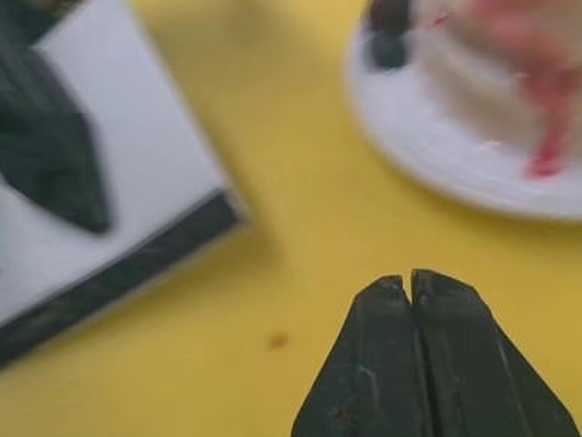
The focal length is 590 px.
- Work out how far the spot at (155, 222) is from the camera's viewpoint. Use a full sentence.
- The z-distance from the camera to the spot at (155, 222) is 157 millimeters.
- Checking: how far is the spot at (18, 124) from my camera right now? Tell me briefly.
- The camera depth at the spot at (18, 124) is 162 millimeters.
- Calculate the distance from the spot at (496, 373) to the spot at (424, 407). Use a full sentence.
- The spot at (496, 373) and the spot at (424, 407) sit about 10 millimeters from each other.
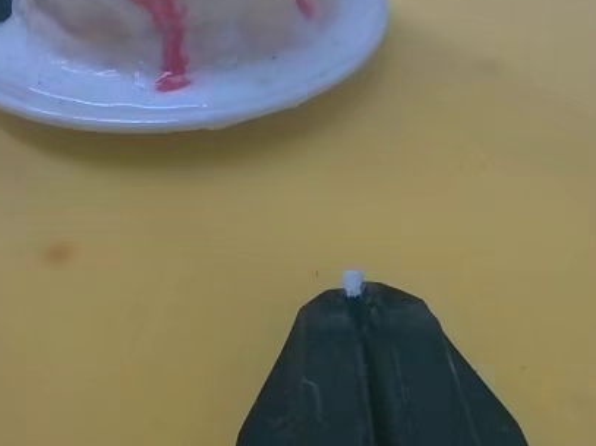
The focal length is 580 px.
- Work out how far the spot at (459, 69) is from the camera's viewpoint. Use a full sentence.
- The z-distance from the camera to the spot at (459, 69) is 176 millimeters.
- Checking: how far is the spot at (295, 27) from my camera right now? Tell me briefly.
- The camera depth at the spot at (295, 27) is 142 millimeters.
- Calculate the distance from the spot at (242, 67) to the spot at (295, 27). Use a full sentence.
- The spot at (242, 67) and the spot at (295, 27) sit about 17 millimeters from each other.
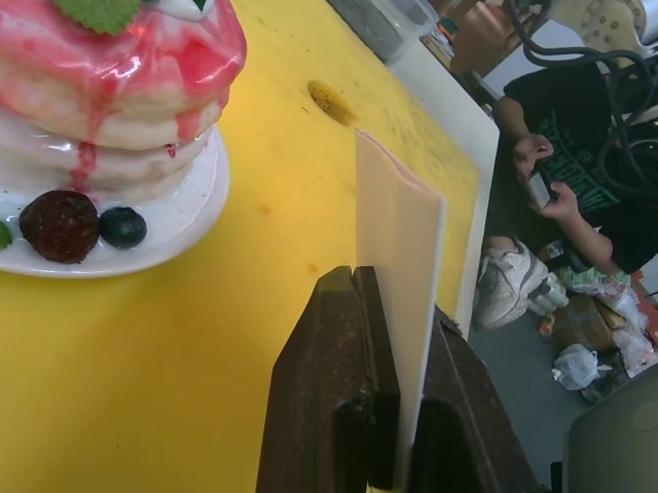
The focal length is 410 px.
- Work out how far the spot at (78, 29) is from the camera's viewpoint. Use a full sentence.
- The z-distance from the camera to the spot at (78, 29) is 82 millimeters.
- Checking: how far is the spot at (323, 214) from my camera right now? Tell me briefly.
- The camera depth at the spot at (323, 214) is 215 millimeters.
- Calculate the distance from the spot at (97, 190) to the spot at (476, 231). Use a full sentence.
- The spot at (97, 190) and the spot at (476, 231) sit about 320 millimeters from each other.
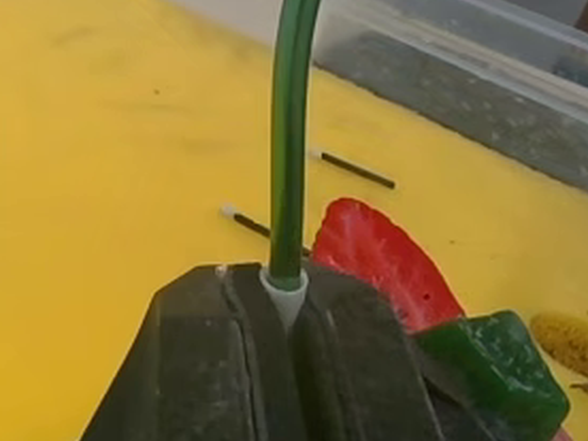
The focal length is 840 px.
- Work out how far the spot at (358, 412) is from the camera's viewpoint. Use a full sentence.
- The z-distance from the camera to the spot at (358, 412) is 65 millimeters.
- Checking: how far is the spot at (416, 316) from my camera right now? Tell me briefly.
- The camera depth at the spot at (416, 316) is 124 millimeters.
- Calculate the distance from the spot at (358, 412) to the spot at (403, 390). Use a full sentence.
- The spot at (358, 412) and the spot at (403, 390) sit about 5 millimeters from each other.
